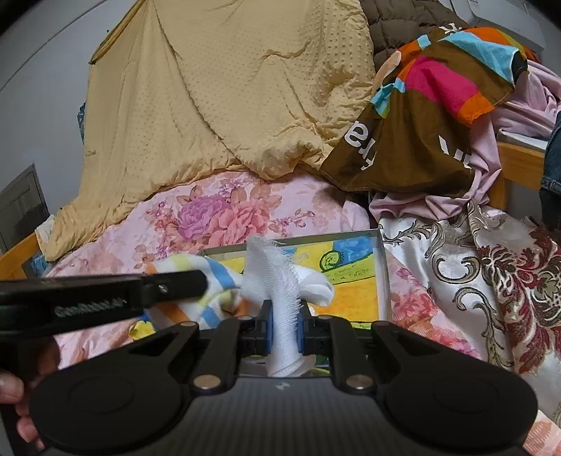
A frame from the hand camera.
Question: Tell me the distance from the viewpoint to the yellow quilt @ (224, 98). No need to be exact.
Answer: 72 cm

Question: Find a white cloth and give the pixel.
Answer: (270, 274)

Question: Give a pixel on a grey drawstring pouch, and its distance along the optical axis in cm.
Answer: I'd need a view that shows the grey drawstring pouch, and this one doesn't.

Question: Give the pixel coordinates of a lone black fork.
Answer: I can't find the lone black fork in this picture.

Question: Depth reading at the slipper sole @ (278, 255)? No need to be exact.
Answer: I can't answer that: there isn't a slipper sole in the photo.

Question: Where along the depth axis is the brown patchwork garment @ (414, 140), counting from the camera? No need to be exact.
Answer: 35 cm

